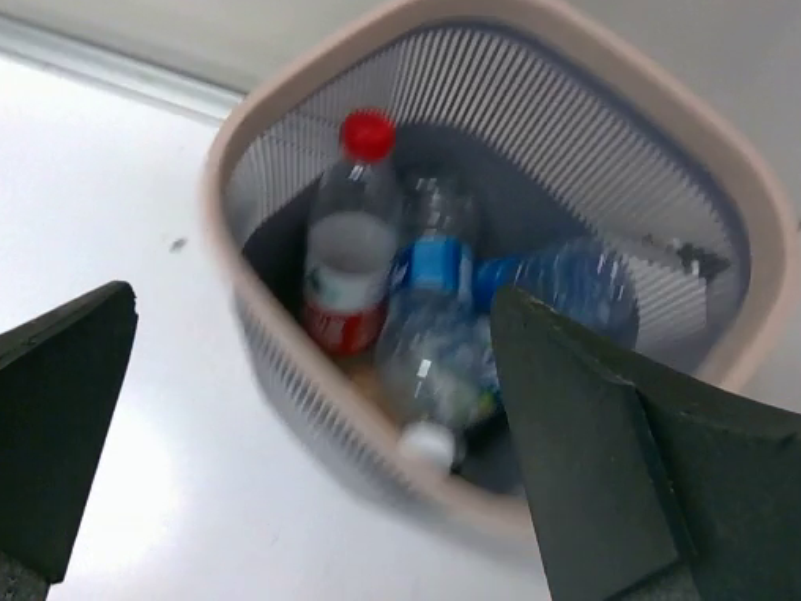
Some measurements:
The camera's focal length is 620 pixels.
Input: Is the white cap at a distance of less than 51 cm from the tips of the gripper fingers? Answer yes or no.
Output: Yes.
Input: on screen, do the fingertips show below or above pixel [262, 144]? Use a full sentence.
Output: The fingertips appear below pixel [262, 144] in the shot.
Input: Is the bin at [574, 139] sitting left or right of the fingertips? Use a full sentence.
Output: The lateral correction needed for the bin is to the right.
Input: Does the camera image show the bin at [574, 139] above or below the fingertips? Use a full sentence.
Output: In the camera image, the bin at [574, 139] is above the fingertips.
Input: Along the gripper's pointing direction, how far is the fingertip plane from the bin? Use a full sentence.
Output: Only counting the approach direction, the bin is forward of the fingertip plane by 19.8 cm.
